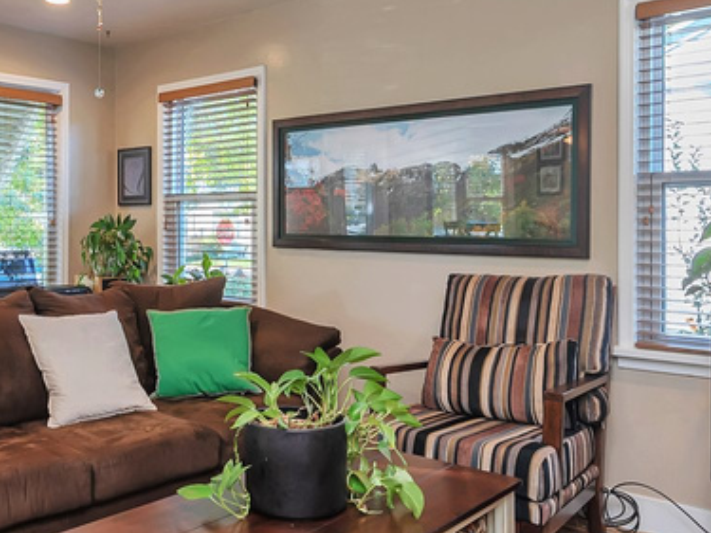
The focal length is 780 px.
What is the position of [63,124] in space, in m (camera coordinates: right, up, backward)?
(-1.99, 0.96, -4.90)

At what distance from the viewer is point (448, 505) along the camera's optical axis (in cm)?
214

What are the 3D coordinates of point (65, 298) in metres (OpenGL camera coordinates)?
(-1.30, -0.14, -3.25)

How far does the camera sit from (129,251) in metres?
4.90

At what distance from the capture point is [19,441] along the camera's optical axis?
8.29ft

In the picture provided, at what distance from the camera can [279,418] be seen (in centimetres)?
198

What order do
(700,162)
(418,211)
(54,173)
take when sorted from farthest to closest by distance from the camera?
(54,173)
(418,211)
(700,162)

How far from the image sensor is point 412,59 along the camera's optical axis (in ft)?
13.0

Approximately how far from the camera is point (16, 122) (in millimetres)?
4632

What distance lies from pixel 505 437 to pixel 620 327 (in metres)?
0.89

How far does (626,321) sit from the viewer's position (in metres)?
3.46

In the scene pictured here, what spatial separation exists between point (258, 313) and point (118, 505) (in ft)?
4.26

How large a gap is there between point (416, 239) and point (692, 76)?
4.47ft

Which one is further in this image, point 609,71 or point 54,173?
point 54,173

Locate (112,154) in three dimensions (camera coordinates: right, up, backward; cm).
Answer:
(-175, 80, -524)

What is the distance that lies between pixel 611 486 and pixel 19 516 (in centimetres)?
240

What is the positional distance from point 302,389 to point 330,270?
227 cm

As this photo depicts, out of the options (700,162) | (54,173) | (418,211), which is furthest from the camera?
(54,173)

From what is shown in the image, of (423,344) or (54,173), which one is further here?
(54,173)

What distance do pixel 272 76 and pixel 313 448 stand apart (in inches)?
118

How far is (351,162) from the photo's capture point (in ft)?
13.7

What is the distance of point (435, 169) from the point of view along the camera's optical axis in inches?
153
